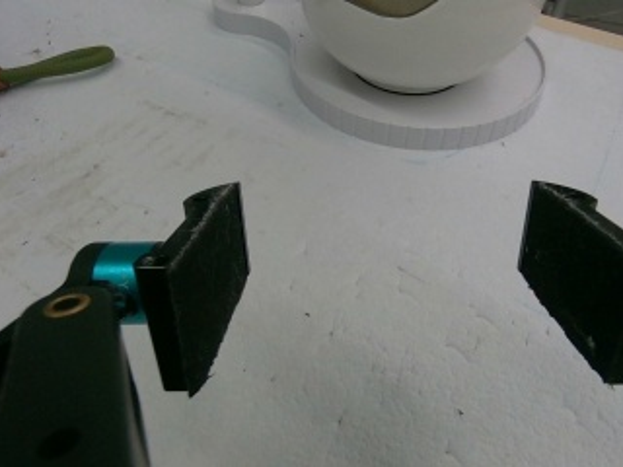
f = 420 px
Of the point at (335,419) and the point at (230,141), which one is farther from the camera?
The point at (230,141).
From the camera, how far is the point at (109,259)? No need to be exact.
3 inches.
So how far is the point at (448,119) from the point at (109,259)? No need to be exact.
8 inches.
